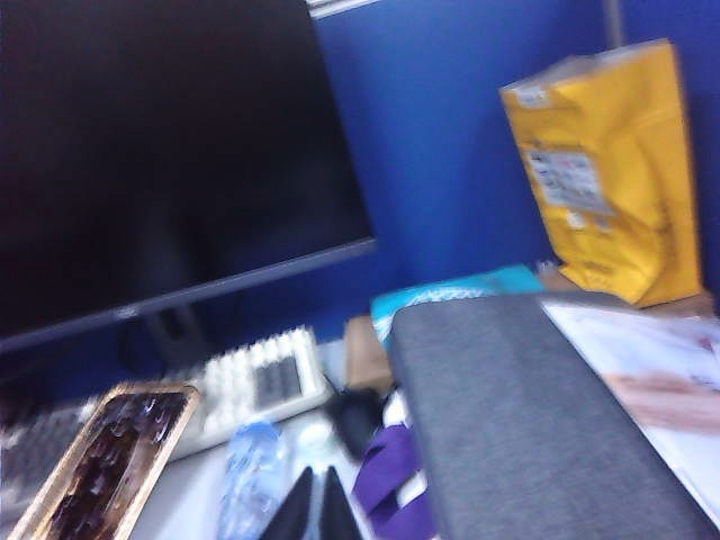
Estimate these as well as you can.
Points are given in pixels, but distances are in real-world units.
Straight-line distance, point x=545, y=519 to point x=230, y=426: 380mm.
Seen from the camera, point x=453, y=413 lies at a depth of 428mm.
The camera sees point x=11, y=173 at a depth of 552mm.
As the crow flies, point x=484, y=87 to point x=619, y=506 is 529mm.
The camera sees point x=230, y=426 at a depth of 594mm.
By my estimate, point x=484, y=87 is 679mm from the camera.
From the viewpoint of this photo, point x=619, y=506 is 321mm away.
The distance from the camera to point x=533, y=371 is 444mm.
